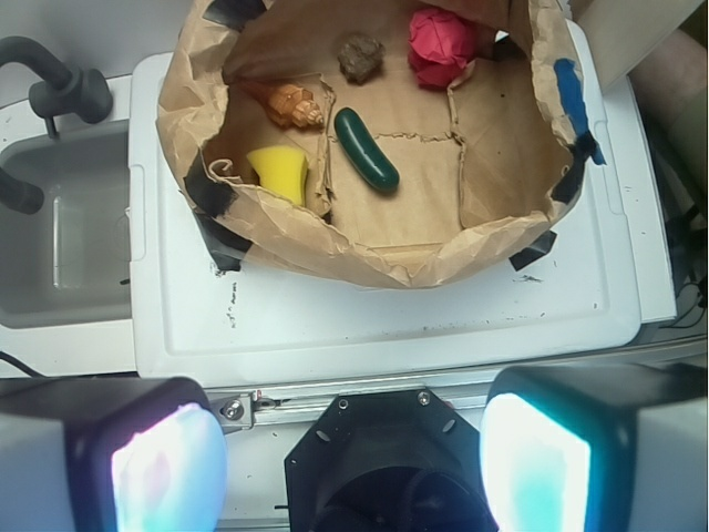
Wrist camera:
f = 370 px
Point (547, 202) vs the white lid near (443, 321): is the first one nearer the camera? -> Yes.
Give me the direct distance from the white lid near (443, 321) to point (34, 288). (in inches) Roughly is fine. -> 16
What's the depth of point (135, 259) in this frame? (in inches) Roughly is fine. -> 12
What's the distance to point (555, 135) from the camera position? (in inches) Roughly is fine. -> 7
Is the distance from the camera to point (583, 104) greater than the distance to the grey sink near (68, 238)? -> No.
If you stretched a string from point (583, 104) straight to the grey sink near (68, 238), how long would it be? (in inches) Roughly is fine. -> 19
